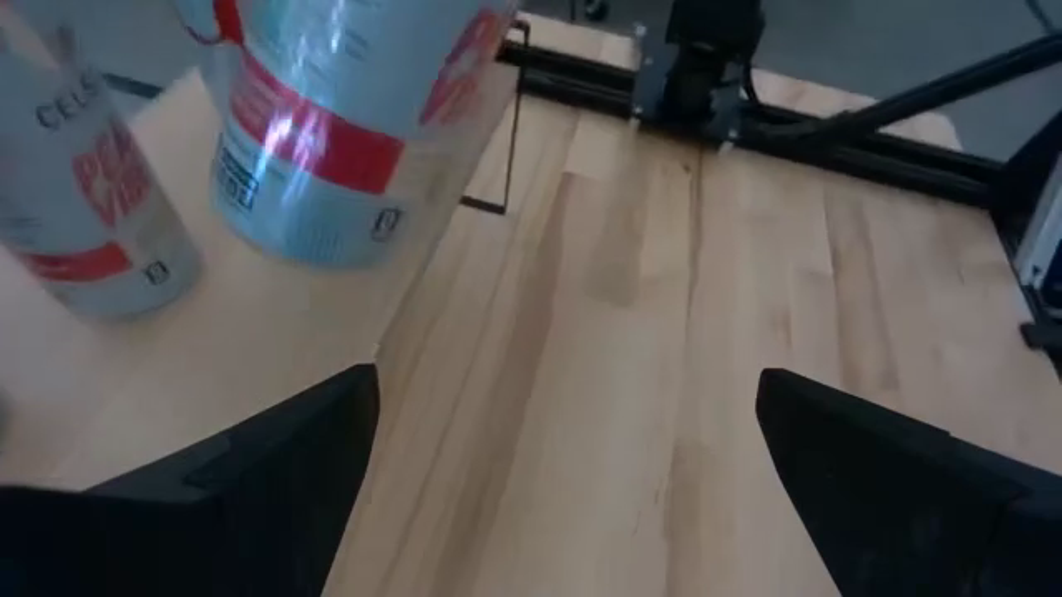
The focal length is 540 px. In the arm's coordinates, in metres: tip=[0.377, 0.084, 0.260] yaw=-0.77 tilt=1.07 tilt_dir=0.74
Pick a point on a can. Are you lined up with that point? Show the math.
Can: pixel (93, 232)
Spot straight below the gripper: below the picture
Error right in the picture ≈ -0.169 m
Error up in the picture ≈ 0.091 m
Picture right, in the arm's axes = (cos(yaw), sin(yaw)) = (cos(-0.77), sin(-0.77)) = (0.718, -0.696)
Picture up, in the arm's axes = (-sin(yaw), cos(yaw)) = (0.696, 0.718)
Move = error right × picture right + error up × picture up = -0.169 × (0.718, -0.696) + 0.091 × (0.696, 0.718) = (-0.058, 0.183) m
New position = tip + move = (0.377, 0.084) + (-0.058, 0.183) = (0.319, 0.267) m
Distance to move = √((-0.058)² + 0.183²) = 0.192 m
Lined up (within 0.02 m)? 0.192 ≥ 0.02, so no
